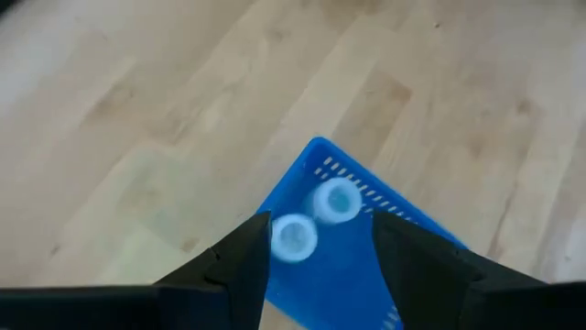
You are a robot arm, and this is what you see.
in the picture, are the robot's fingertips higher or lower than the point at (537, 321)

Higher

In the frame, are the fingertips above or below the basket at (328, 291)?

Above

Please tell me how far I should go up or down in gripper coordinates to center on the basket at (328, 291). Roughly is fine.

13 cm down

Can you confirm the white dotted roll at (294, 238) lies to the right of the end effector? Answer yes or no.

No

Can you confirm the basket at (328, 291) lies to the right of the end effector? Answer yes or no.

Yes

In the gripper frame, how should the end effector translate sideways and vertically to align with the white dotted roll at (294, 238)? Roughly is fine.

1 cm left and 6 cm down

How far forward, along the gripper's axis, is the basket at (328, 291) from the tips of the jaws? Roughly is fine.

10 cm

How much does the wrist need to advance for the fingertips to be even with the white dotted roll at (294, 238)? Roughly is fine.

7 cm

